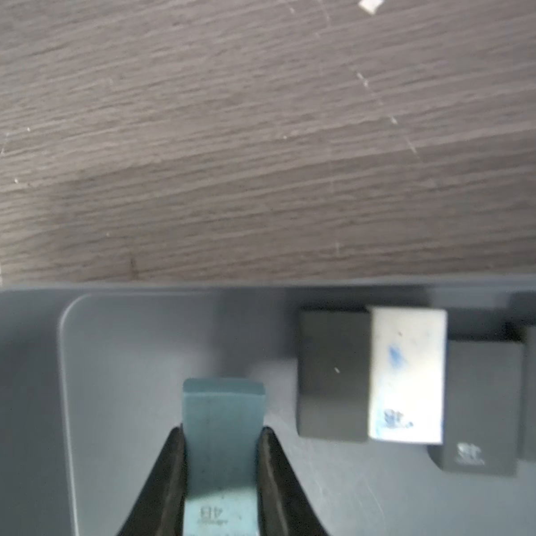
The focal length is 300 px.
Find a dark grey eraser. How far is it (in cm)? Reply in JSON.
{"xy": [335, 332], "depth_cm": 11.0}
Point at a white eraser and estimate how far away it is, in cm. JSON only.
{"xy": [409, 332], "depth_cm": 10.6}
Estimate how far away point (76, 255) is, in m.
0.130
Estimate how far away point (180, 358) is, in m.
0.128
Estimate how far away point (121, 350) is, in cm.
13.2
